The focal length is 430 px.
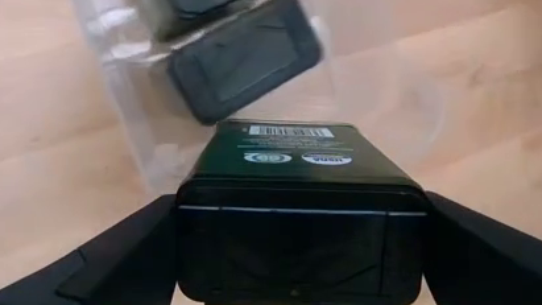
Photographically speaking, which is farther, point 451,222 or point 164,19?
point 164,19

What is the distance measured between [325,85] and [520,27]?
161mm

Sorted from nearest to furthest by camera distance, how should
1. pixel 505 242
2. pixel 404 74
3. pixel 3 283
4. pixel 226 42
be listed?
pixel 505 242, pixel 226 42, pixel 3 283, pixel 404 74

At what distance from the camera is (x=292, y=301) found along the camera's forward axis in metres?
0.10

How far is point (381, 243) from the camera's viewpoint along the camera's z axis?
92 millimetres

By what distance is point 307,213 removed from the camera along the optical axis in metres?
0.09

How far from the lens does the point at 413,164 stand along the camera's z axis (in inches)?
11.67

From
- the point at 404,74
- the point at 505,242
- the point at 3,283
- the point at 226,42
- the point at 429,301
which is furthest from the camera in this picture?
the point at 429,301

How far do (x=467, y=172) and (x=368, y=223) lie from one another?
254mm

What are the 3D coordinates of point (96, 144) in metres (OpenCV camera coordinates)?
(-0.093, -0.004, 0.224)

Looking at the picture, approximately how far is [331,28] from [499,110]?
0.480ft

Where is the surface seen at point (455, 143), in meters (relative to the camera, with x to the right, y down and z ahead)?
(0.130, -0.007, 0.307)

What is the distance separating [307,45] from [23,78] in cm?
14.6

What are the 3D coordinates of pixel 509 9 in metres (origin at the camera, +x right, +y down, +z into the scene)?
(0.169, -0.101, 0.306)

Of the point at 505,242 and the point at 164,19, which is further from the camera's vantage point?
the point at 164,19

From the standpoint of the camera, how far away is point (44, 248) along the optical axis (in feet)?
0.73

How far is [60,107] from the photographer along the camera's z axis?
8.47 inches

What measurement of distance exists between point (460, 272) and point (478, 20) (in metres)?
0.27

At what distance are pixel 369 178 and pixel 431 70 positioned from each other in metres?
0.22

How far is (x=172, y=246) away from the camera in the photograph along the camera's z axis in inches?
3.71

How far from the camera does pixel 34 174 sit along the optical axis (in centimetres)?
21.6

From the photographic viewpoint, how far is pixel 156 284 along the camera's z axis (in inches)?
3.37

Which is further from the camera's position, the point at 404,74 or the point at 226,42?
the point at 404,74
